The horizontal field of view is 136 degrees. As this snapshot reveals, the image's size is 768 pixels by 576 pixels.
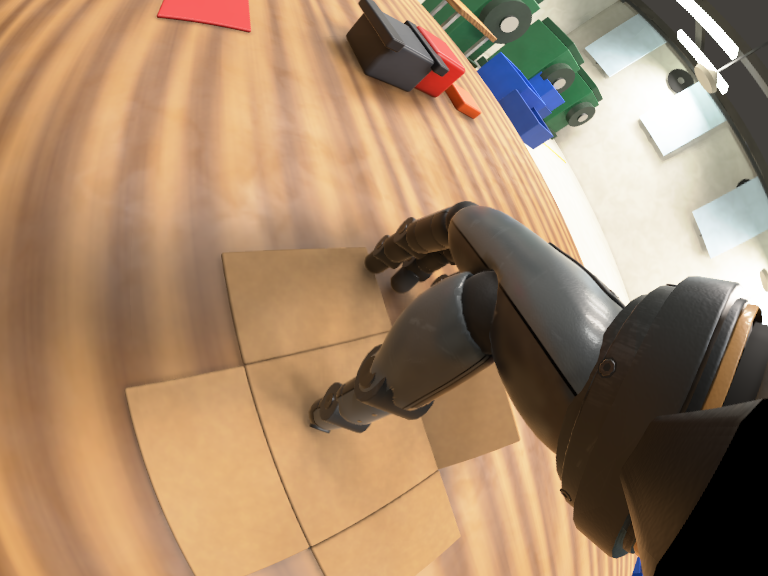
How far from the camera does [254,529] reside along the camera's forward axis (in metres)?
0.111

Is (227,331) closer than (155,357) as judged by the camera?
No

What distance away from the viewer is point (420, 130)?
35.0cm

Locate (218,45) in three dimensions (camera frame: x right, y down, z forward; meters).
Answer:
(-0.147, -0.215, 0.203)

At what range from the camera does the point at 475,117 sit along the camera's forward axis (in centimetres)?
49.3

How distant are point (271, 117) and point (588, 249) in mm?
5281

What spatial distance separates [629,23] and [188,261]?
10.109 metres

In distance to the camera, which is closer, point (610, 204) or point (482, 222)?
point (482, 222)

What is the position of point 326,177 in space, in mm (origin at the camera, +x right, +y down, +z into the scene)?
(-42, -81, 226)

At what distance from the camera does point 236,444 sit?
0.409ft

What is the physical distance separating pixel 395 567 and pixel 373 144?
32.9cm

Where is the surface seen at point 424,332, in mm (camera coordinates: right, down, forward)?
(11, 13, 91)

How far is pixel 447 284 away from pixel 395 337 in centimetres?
2.3

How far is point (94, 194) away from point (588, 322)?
21.1 centimetres

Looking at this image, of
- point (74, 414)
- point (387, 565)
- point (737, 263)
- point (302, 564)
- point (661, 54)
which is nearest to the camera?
point (74, 414)

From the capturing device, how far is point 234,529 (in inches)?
4.18

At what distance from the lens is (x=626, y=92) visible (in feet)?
17.230

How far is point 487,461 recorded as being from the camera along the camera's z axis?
223mm

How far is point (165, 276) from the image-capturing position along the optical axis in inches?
5.24

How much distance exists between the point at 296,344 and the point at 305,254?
5.5 centimetres

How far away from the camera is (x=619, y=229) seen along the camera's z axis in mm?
6116

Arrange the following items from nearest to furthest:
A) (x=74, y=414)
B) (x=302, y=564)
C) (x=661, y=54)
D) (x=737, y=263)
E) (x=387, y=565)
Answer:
1. (x=74, y=414)
2. (x=302, y=564)
3. (x=387, y=565)
4. (x=737, y=263)
5. (x=661, y=54)

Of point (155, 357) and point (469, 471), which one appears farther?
point (469, 471)
